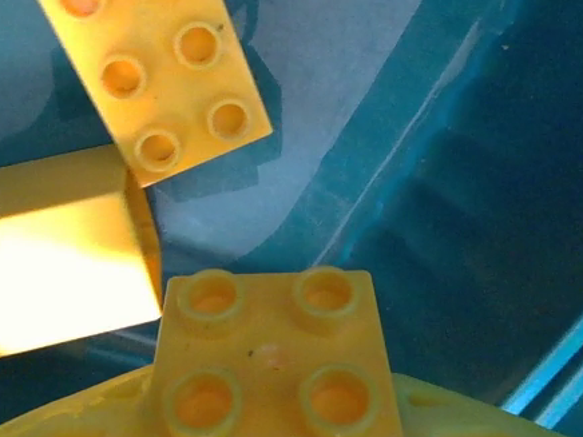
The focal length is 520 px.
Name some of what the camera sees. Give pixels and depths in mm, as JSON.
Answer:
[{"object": "long yellow brick", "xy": [129, 22], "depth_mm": 96}]

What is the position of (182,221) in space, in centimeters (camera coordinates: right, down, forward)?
(-2.9, 0.1, 14.0)

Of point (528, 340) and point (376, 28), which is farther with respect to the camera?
point (376, 28)

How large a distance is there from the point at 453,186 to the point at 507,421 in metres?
0.072

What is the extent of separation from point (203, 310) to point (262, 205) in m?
0.068

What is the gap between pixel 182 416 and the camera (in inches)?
2.62

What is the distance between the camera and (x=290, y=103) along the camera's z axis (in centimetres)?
13.2

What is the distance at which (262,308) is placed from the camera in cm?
7.8

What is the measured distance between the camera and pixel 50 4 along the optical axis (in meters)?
0.091

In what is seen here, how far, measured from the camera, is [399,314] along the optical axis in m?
0.134

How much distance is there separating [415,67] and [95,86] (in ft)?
0.261

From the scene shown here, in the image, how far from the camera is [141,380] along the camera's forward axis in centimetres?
7.9

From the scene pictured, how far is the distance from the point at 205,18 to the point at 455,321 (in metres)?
0.085

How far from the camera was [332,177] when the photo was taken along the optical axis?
5.65 inches

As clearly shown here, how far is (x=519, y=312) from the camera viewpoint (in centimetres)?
10.8

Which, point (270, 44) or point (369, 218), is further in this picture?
point (369, 218)

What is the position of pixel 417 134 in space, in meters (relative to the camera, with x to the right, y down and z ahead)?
(0.034, -0.023, 0.142)
